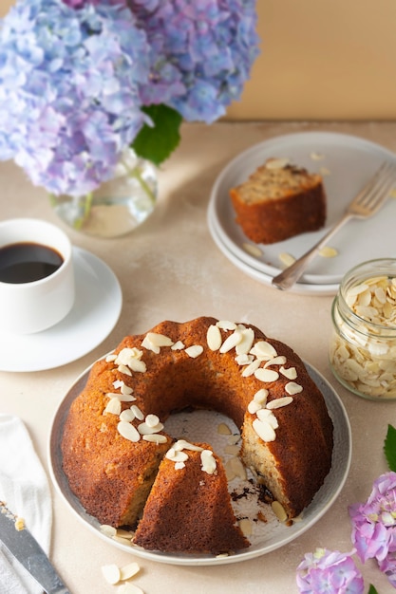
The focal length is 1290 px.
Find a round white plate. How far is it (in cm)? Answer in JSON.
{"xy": [202, 430], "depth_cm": 101.8}
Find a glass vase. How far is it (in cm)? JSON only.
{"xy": [113, 200], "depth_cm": 119.5}
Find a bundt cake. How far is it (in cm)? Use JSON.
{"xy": [204, 381], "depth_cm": 101.6}
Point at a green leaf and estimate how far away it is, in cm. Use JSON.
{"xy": [159, 134], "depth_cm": 115.7}
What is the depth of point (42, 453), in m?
1.015
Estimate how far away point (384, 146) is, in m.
1.287
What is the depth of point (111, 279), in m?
1.134
